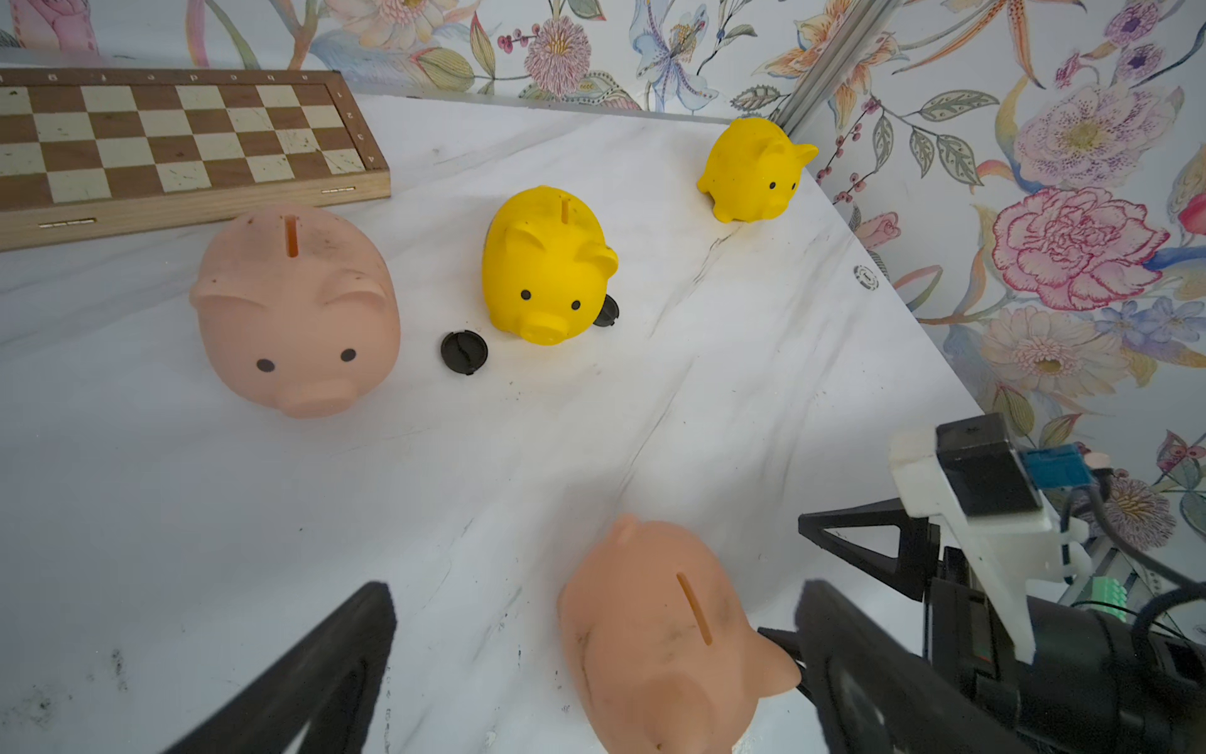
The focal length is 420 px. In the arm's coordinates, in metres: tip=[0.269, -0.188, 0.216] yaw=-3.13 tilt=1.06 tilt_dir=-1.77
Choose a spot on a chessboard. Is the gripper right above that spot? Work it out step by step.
Chessboard: at (132, 150)
Spot straight below the gripper: (484, 632)
Gap right in the image ~ -0.276 m
Gap up in the image ~ 0.263 m
Image right, in the arm's axes = (cos(yaw), sin(yaw)) = (cos(-3.13), sin(-3.13)) = (-1.000, -0.012)
Image up, in the arm's axes = (-sin(yaw), cos(yaw)) = (0.012, -1.000)
Move = gap right * image right + gap up * image up = -0.276 * (-1.000, -0.012) + 0.263 * (0.012, -1.000) = (0.279, -0.260) m
New position = tip + move = (0.269, -0.188) + (0.279, -0.260) = (0.548, -0.448) m
Length of the move = sqrt(0.279**2 + (-0.260)**2) = 0.381 m
Lined up (within 0.02 m)? 0.381 >= 0.02, so no
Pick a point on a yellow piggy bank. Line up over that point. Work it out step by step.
Yellow piggy bank: at (550, 262)
Spot straight below the gripper: (484, 632)
Gap right in the image ~ 0.005 m
Gap up in the image ~ 0.201 m
Image right, in the arm's axes = (cos(yaw), sin(yaw)) = (cos(-3.13), sin(-3.13)) = (-1.000, -0.012)
Image up, in the arm's axes = (-sin(yaw), cos(yaw)) = (0.012, -1.000)
Move = gap right * image right + gap up * image up = 0.005 * (-1.000, -0.012) + 0.201 * (0.012, -1.000) = (-0.003, -0.201) m
New position = tip + move = (0.269, -0.188) + (-0.003, -0.201) = (0.266, -0.389) m
Length of the move = sqrt((-0.003)**2 + (-0.201)**2) = 0.201 m
Lined up already (within 0.02 m)? 0.201 >= 0.02, so no
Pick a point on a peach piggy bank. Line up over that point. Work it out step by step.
Peach piggy bank: at (295, 302)
Spot straight below the gripper: (484, 632)
Gap right in the image ~ -0.123 m
Gap up in the image ~ 0.129 m
Image right, in the arm's axes = (cos(yaw), sin(yaw)) = (cos(-3.13), sin(-3.13)) = (-1.000, -0.012)
Image up, in the arm's axes = (-sin(yaw), cos(yaw)) = (0.012, -1.000)
Move = gap right * image right + gap up * image up = -0.123 * (-1.000, -0.012) + 0.129 * (0.012, -1.000) = (0.125, -0.128) m
New position = tip + move = (0.269, -0.188) + (0.125, -0.128) = (0.394, -0.316) m
Length of the move = sqrt(0.125**2 + (-0.128)**2) = 0.179 m
Lined up already (within 0.02 m)? 0.179 >= 0.02, so no
